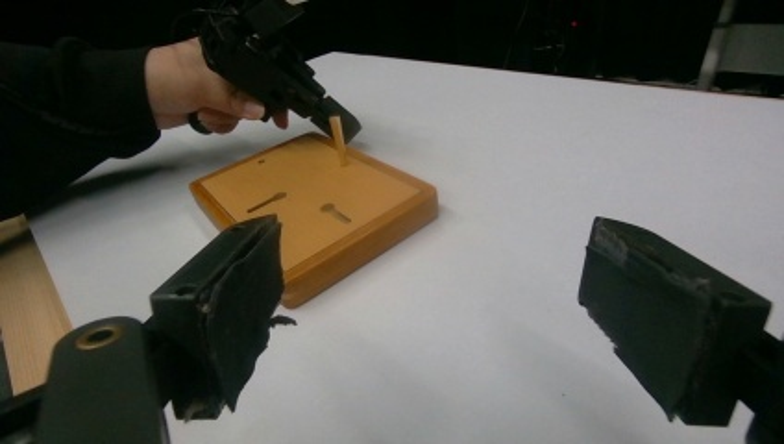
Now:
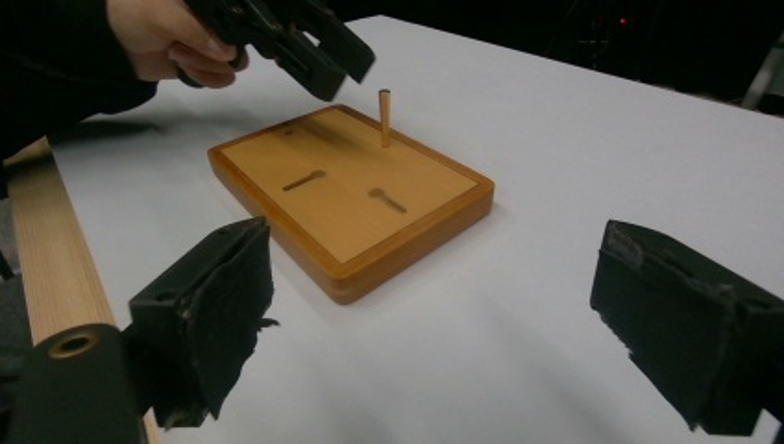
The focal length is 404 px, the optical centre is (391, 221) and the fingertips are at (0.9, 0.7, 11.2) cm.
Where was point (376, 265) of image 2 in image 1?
[316, 271]
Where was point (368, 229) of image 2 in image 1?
[314, 239]
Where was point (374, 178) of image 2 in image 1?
[328, 194]
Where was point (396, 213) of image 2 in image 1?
[342, 223]
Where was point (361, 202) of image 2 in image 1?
[312, 217]
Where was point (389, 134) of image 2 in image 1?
[345, 154]
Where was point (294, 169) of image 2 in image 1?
[260, 193]
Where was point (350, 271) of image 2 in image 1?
[290, 277]
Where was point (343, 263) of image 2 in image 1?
[286, 271]
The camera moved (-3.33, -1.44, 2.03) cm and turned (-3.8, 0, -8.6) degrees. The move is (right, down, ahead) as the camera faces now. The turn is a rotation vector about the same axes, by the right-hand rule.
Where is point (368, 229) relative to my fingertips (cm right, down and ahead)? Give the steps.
Match in image 1: (314, 239)
Lens distortion: small
Without the rotation = (314, 239) rotated by (3.8, 0, 8.6) degrees = (314, 201)
Parallax in x = 314 - 368 = -54 px
Pixels from centre = 314 - 391 = -77 px
Depth = (focal length * move right - pixels from centre * move ahead) / parallax = (404 * (-3.33) - (-77) * 2.03) / (-54) = (-1345.32 - (-156.31)) / (-54) = -1189.01 / (-54) = 22.0 cm
Right of the camera = (x - centre x) * depth / focal length = (368 - 391) * 22.0 / 404 = -1.3 cm
Down from the camera = (y - centre y) * depth / focal length = (229 - 221) * 22.0 / 404 = 0.4 cm
From the fingertips = (right, down, depth) - fingertips = (-1.3, 0.4, 22.0) - (0.9, 0.7, 11.2) = (-2.2, -0.3, 10.8) cm
Between the fingers? no
